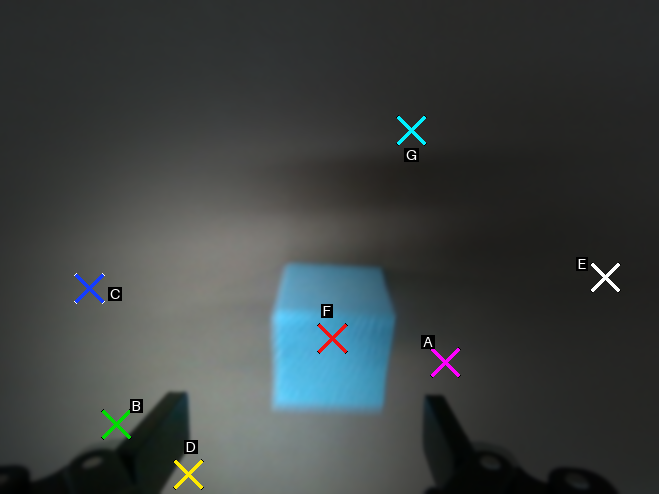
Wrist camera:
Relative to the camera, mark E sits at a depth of 276 millimeters.
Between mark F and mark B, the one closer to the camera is mark F.
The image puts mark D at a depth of 335 millimeters.
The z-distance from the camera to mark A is 300 millimeters.
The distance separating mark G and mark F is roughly 128 millimeters.
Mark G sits 234 millimeters from the camera.
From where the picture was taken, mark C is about 265 millimeters away.
